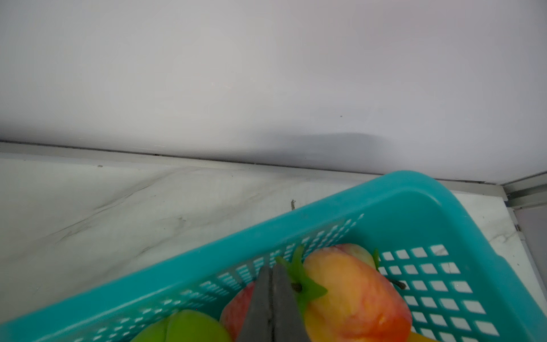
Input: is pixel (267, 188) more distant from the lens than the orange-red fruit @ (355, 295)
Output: yes
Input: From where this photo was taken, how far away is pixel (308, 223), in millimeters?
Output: roughly 107 mm
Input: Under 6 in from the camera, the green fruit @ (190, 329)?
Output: yes
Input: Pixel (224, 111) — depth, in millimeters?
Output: roughly 160 mm
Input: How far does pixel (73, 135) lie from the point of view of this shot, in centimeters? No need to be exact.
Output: roughly 20 cm
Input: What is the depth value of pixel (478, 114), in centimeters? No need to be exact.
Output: roughly 15 cm
